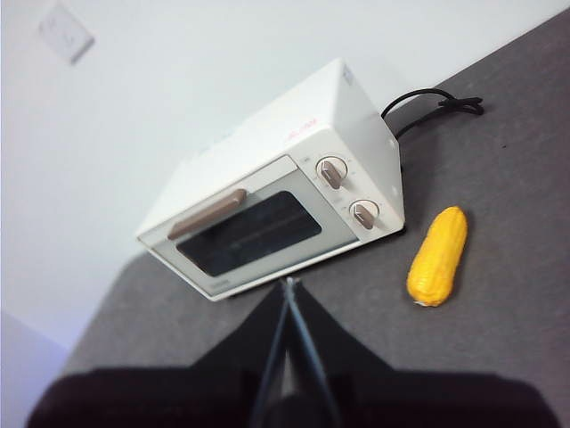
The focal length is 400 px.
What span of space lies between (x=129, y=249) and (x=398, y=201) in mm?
896

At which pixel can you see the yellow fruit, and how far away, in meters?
[439,257], 0.439 meters

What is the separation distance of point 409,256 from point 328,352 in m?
0.457

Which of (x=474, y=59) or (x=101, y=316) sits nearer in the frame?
(x=474, y=59)

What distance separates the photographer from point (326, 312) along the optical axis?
10.5 cm

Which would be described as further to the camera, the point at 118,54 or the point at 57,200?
the point at 57,200

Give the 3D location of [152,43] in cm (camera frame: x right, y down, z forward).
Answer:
(-27.6, -33.6, 80.0)

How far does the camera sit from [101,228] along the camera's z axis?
1.131 m

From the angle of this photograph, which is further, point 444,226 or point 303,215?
point 303,215

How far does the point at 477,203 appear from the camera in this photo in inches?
20.00

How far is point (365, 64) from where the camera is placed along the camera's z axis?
0.782 metres

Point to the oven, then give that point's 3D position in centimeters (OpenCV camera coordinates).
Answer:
(267,195), at (-3.2, -2.2, 51.5)

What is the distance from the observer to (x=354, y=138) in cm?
48.7

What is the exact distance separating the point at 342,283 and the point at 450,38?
1.650ft

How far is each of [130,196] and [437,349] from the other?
87.8 cm

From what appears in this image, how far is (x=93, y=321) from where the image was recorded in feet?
3.361

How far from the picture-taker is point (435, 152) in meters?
0.635

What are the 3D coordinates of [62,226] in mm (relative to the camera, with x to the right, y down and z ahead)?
(-645, 37, 1135)

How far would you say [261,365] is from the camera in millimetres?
80
